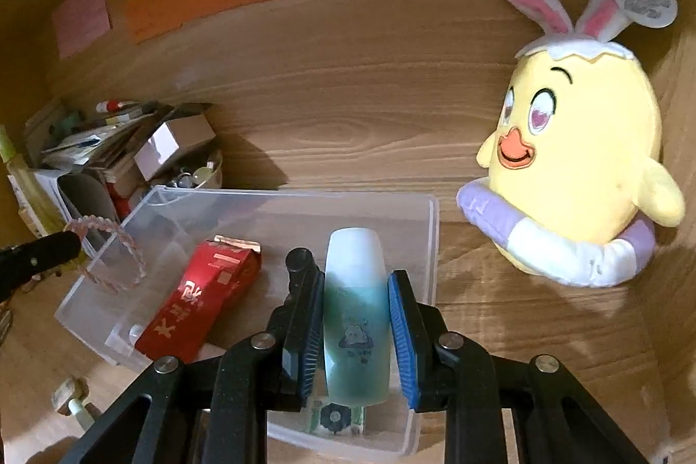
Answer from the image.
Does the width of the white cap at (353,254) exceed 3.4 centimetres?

no

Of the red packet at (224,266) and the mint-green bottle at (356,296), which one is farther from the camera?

Farther: the red packet

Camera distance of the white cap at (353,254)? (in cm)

Maybe 11.9 centimetres.

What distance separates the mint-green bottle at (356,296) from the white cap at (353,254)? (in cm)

Close to 1.7 centimetres.

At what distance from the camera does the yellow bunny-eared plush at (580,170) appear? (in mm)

The yellow bunny-eared plush at (580,170) sits about 148 millimetres away.

